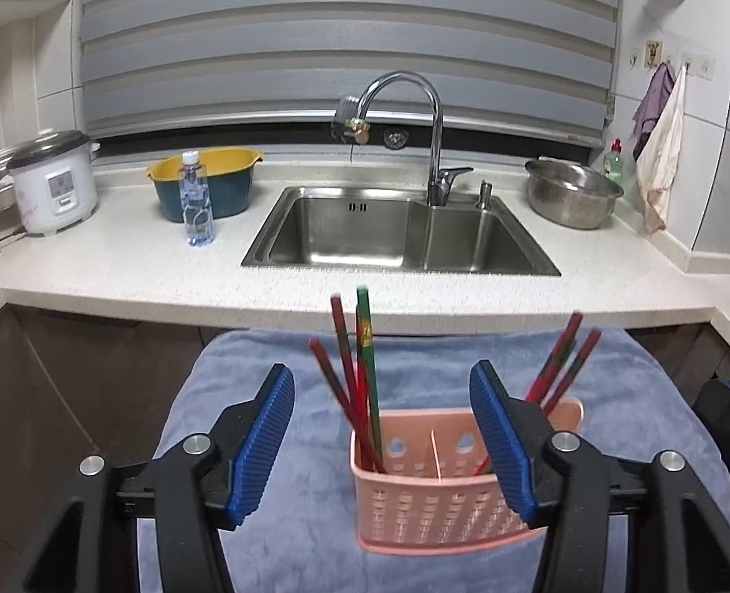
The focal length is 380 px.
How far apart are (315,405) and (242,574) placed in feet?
0.761

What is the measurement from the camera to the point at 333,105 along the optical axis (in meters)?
0.944

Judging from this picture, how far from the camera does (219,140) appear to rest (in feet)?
3.326

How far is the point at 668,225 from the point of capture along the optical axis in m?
0.723

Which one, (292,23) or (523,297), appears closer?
(523,297)

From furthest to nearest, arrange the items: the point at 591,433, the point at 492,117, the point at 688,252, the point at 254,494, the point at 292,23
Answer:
the point at 492,117 → the point at 292,23 → the point at 688,252 → the point at 591,433 → the point at 254,494

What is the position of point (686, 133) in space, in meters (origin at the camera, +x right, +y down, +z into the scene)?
(0.761, -0.370, 0.601)

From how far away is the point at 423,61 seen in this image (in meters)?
0.872

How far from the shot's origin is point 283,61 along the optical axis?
86.7 centimetres

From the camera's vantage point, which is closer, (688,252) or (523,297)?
(523,297)

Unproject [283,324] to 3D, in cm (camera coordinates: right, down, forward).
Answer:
(-11.9, 4.2, 55.1)

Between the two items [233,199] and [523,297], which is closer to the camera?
[523,297]

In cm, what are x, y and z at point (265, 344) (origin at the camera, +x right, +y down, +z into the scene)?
(-14.5, 7.1, 54.7)

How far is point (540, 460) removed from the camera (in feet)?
0.242

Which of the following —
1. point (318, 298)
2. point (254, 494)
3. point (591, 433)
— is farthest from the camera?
point (318, 298)

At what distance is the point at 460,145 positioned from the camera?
1033mm

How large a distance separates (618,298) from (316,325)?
0.526 m

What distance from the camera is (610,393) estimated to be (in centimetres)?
44.7

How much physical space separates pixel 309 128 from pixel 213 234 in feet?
1.600

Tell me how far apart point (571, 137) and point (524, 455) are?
118.1 centimetres

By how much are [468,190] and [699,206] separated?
62.8cm

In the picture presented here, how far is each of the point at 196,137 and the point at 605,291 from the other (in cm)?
113.6

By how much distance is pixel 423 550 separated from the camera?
0.980 ft
